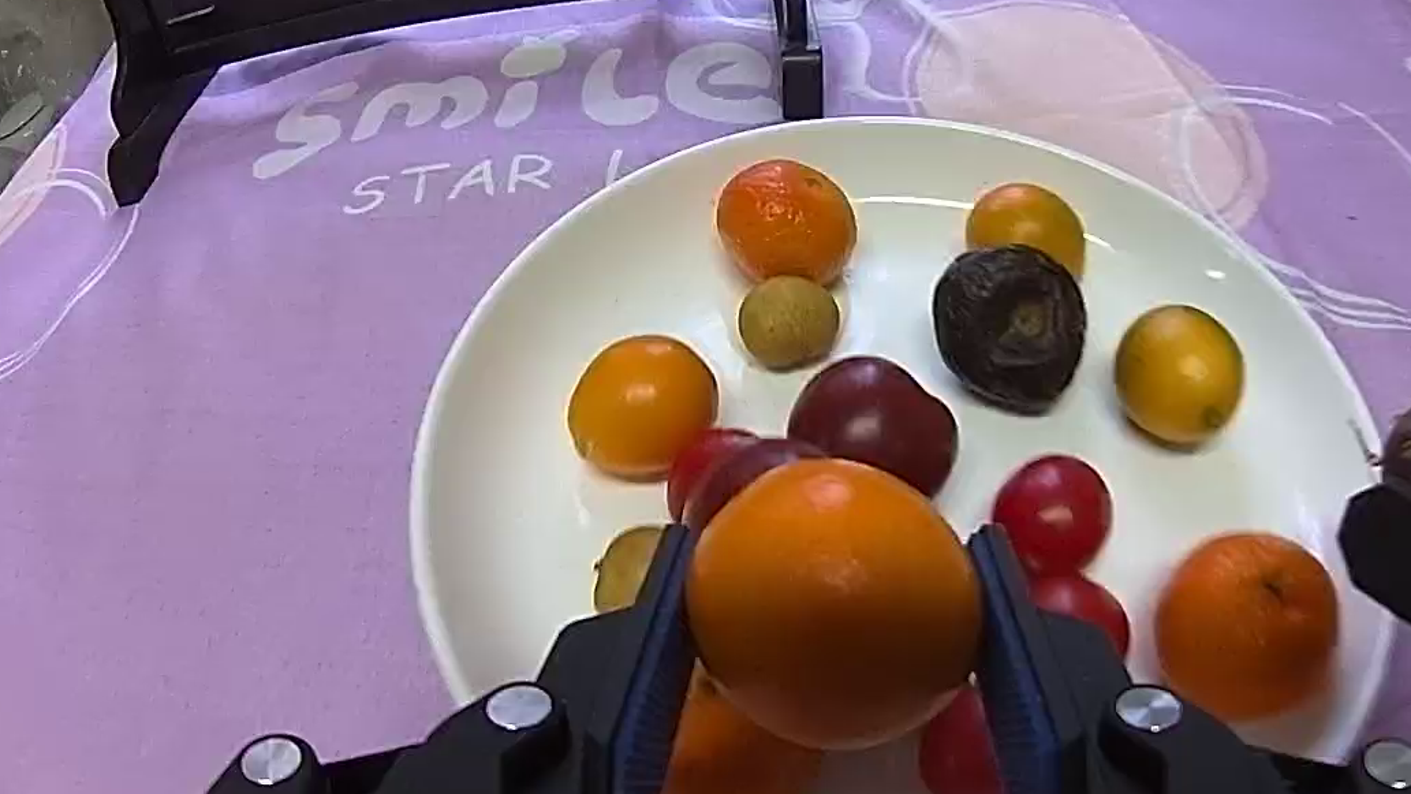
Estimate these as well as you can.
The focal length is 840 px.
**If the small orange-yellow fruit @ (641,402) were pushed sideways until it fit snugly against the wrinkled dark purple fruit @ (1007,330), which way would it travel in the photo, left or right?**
right

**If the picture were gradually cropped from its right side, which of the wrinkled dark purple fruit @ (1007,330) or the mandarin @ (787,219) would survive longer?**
the mandarin

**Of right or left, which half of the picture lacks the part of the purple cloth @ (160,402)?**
right

